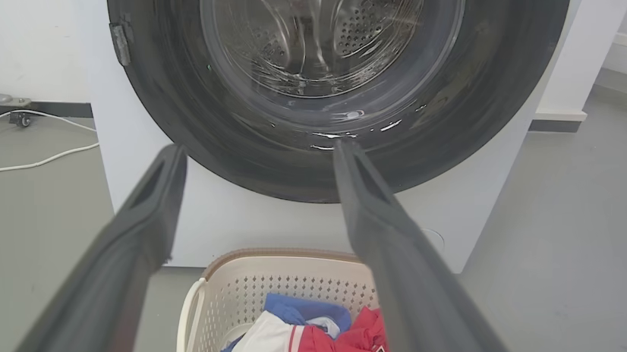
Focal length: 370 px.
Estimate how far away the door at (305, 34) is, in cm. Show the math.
Real size: about 48.3 cm
Opposite edges: (111, 34), (559, 34)
Apparent size = 559 - 111 = 448 px
Distance from the camera = focal length * real size / apparent size = 370 * 48.3 / 448 = 39.9 cm
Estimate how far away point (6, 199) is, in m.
0.84
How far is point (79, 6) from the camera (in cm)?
42.8
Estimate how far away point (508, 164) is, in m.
0.54
